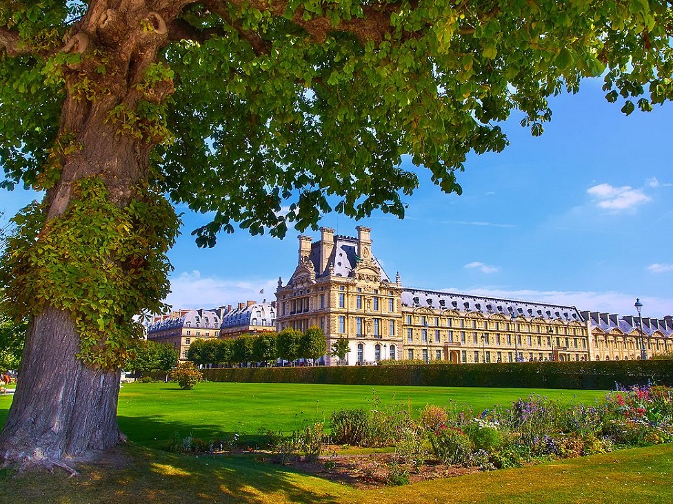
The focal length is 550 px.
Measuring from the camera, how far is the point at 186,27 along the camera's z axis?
319 inches

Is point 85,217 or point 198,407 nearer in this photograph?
point 85,217

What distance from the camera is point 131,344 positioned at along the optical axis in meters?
6.44

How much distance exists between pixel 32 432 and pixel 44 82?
13.0 ft

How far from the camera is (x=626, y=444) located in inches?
393

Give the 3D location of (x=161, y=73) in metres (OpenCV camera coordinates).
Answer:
(-2.10, -2.16, 6.73)

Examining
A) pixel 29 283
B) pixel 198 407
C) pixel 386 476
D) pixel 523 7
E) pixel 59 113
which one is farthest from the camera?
pixel 198 407

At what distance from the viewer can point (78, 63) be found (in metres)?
6.52

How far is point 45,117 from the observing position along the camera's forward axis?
8674 mm

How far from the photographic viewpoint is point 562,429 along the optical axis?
33.8 ft

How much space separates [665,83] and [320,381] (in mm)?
45264

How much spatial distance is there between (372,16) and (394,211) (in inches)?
155

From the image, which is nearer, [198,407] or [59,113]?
[59,113]

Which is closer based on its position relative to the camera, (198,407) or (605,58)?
(605,58)

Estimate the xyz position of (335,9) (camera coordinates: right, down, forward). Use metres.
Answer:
(-0.01, -2.87, 6.52)

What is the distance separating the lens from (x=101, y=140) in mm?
6840

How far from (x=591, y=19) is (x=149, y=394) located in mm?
27976

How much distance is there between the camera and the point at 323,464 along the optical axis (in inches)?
334

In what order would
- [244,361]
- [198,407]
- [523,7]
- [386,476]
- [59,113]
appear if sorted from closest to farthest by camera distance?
[523,7] < [386,476] < [59,113] < [198,407] < [244,361]

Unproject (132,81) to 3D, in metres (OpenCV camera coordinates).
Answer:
(-2.60, -2.17, 7.12)

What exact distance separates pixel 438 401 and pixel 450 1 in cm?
1673

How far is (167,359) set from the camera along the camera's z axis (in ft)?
256

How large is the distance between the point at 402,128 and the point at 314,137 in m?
2.67
